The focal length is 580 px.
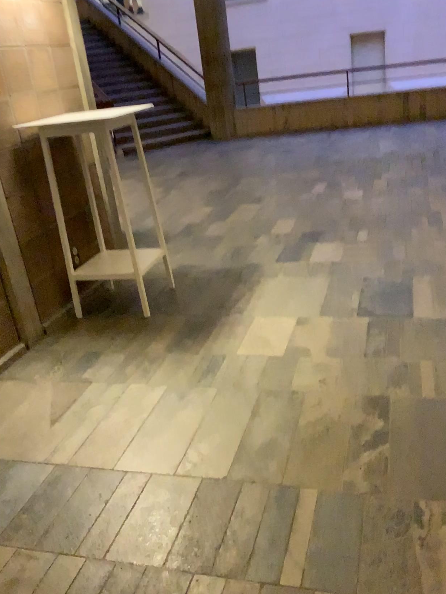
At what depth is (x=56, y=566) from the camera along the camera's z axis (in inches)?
71.4

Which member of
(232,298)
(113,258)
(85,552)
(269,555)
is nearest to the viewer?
(269,555)

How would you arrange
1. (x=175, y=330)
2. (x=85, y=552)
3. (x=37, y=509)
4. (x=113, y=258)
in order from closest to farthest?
(x=85, y=552)
(x=37, y=509)
(x=175, y=330)
(x=113, y=258)

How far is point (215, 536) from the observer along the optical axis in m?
1.83

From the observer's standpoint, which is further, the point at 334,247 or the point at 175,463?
the point at 334,247

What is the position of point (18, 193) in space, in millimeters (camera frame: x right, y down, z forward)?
(-1148, -583, 3240)

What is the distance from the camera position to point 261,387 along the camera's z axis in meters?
2.61

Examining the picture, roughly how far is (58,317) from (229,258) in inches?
51.4

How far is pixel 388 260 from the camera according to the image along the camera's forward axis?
3.88 m

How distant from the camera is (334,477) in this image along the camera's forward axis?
201cm

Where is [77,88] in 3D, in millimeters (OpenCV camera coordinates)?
(-969, -1398, 3848)

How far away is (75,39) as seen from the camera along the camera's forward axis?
3.85m

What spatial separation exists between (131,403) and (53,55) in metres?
2.29

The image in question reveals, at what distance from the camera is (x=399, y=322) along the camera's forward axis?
302cm

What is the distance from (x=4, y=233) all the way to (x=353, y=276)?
2.11 m

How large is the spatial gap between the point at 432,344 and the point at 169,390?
1.29 meters

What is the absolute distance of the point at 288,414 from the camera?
94.7 inches

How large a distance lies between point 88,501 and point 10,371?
4.09ft

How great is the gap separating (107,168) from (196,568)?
94.2 inches

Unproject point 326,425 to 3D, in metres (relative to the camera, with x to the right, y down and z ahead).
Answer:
(0.41, 0.51, 2.29)

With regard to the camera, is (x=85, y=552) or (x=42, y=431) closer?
(x=85, y=552)

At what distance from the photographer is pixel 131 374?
9.47 ft

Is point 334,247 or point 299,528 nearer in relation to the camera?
point 299,528
